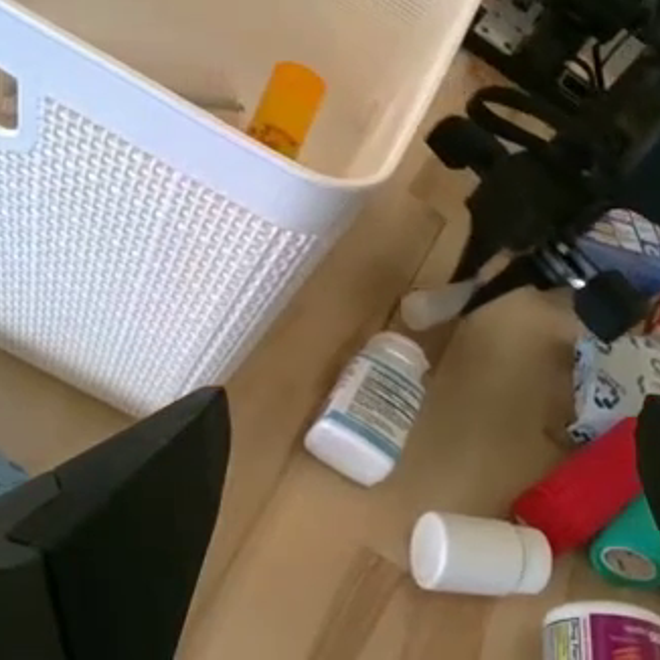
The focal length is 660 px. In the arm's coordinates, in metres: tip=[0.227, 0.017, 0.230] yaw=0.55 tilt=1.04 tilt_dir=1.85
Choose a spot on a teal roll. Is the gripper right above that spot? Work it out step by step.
Teal roll: pixel (632, 557)
Spot straight below the gripper: (179, 640)
Gap right in the picture ≈ 0.249 m
Gap up in the picture ≈ 0.055 m
Picture right, in the arm's axes = (cos(yaw), sin(yaw)) = (cos(0.55), sin(0.55)) = (0.853, 0.523)
Picture up, in the arm's axes = (-sin(yaw), cos(yaw)) = (-0.523, 0.853)
Move = gap right * picture right + gap up * picture up = 0.249 * (0.853, 0.523) + 0.055 * (-0.523, 0.853) = (0.184, 0.177) m
Goal = tip + move = (0.227, 0.017) + (0.184, 0.177) = (0.411, 0.194) m
Length of the move = sqrt(0.184^2 + 0.177^2) = 0.255 m
Lined up (within 0.02 m)? 0.255 >= 0.02, so no
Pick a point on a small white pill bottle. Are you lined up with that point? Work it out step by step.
Small white pill bottle: pixel (357, 436)
Spot straight below the gripper: (179, 640)
Gap right in the picture ≈ 0.067 m
Gap up in the picture ≈ 0.092 m
Picture right, in the arm's axes = (cos(yaw), sin(yaw)) = (cos(0.55), sin(0.55)) = (0.853, 0.523)
Picture up, in the arm's axes = (-sin(yaw), cos(yaw)) = (-0.523, 0.853)
Move = gap right * picture right + gap up * picture up = 0.067 * (0.853, 0.523) + 0.092 * (-0.523, 0.853) = (0.009, 0.114) m
Goal = tip + move = (0.227, 0.017) + (0.009, 0.114) = (0.236, 0.131) m
Length of the move = sqrt(0.009^2 + 0.114^2) = 0.114 m
Lined up (within 0.02 m)? 0.114 >= 0.02, so no
